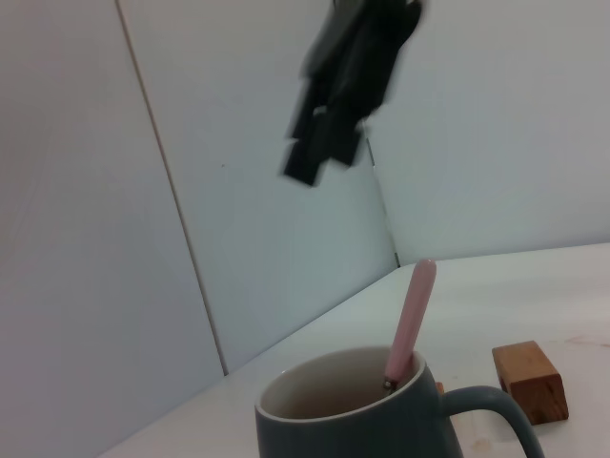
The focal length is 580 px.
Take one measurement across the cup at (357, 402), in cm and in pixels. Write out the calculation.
Physical size ≈ 10.3 cm
Endpoints: (256, 402), (514, 402)
Size in the image = 514 − 256 = 258 px
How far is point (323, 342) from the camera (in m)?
0.598
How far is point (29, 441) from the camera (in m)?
0.426
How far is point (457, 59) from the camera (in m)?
0.724
